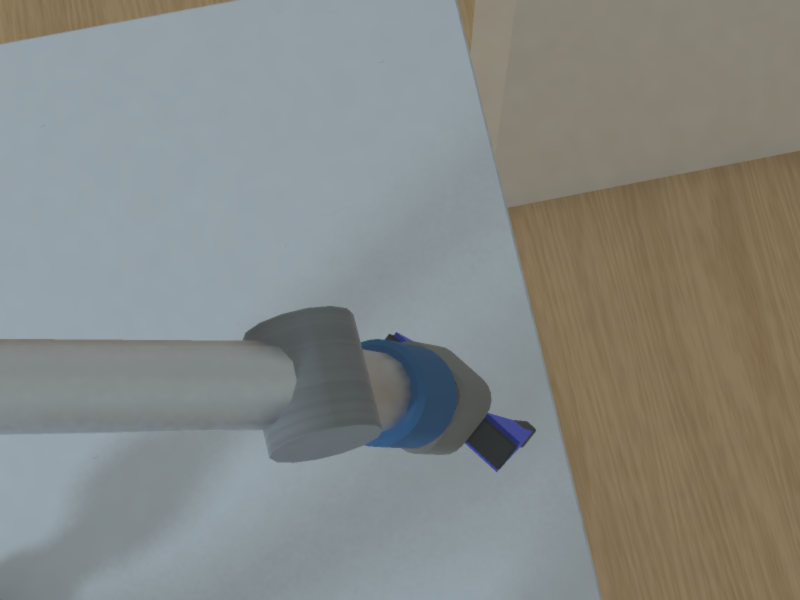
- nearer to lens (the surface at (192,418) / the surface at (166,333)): the surface at (192,418)
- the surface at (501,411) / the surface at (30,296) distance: 0.38 m
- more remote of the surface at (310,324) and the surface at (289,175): the surface at (289,175)
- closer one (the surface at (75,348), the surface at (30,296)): the surface at (75,348)
